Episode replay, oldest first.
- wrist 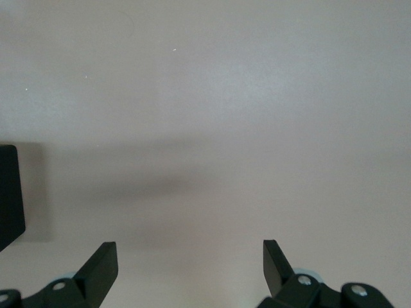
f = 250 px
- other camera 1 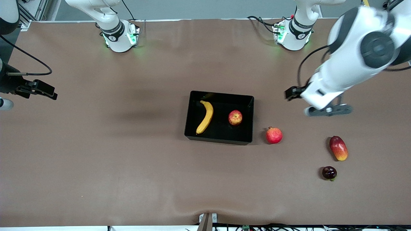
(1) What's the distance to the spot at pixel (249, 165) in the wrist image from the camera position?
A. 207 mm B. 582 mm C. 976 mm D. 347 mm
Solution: B
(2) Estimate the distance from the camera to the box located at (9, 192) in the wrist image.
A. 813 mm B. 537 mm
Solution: B
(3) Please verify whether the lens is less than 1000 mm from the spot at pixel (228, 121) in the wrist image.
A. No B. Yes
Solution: B
